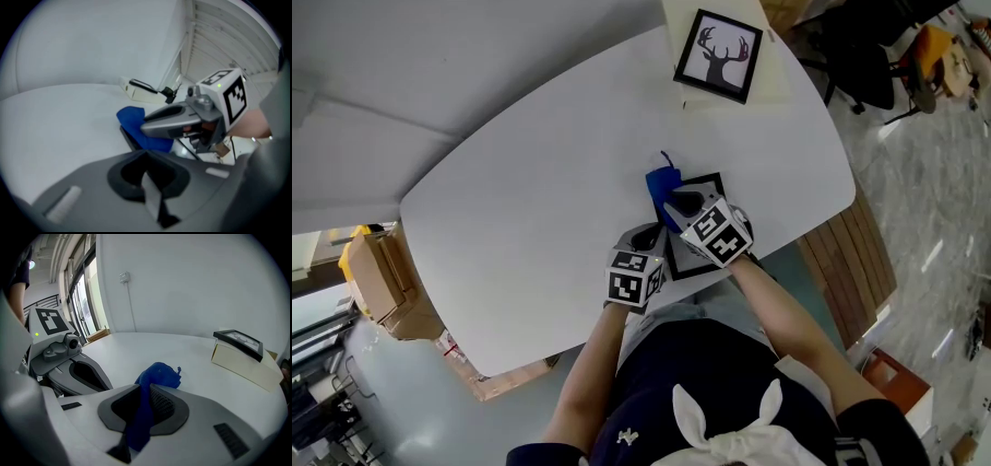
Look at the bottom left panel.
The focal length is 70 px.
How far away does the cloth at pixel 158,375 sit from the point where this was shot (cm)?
~11.6 cm
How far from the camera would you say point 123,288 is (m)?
~0.474 m
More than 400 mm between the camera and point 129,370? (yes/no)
No
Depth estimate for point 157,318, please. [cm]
~48.9 cm
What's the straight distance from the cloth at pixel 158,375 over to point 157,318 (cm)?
~47.3 cm
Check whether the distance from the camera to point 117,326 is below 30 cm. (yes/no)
No
